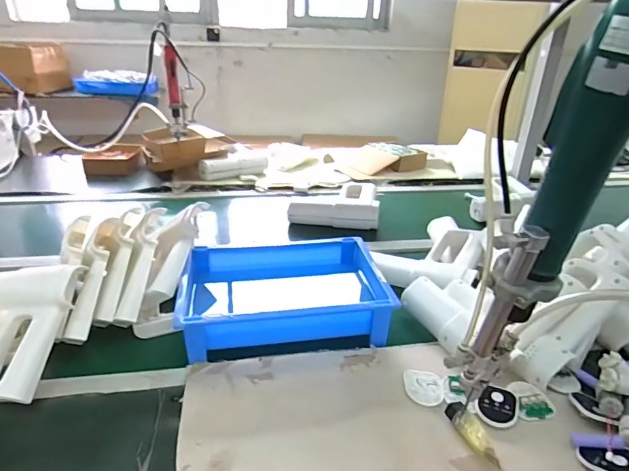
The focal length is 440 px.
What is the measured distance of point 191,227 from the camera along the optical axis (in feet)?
2.378

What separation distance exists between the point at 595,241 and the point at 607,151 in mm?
493

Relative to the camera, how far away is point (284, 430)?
1.694ft

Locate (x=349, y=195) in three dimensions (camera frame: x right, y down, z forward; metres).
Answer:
(0.093, -0.107, 1.175)

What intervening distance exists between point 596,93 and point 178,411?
0.523m

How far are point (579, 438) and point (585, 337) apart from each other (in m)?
0.151

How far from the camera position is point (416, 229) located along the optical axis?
1149 mm

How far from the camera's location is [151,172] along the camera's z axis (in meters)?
1.450

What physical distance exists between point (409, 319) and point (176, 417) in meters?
0.389

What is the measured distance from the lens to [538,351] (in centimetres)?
59.7

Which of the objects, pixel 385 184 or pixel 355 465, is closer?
pixel 355 465

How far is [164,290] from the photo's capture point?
2.159ft

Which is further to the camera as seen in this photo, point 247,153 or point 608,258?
point 247,153

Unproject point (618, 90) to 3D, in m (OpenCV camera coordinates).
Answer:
(0.161, -0.077, 0.235)

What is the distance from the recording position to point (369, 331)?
65.0 cm

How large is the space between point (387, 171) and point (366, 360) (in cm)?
95.7

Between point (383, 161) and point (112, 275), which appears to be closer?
point (112, 275)

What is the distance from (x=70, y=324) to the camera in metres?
0.608

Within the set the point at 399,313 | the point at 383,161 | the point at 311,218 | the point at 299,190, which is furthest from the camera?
the point at 383,161

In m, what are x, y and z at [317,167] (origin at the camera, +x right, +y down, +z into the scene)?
(0.010, -0.233, 1.514)

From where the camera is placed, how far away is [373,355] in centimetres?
63.4

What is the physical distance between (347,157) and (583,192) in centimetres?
129.2

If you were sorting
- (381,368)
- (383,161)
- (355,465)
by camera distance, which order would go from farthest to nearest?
(383,161)
(381,368)
(355,465)
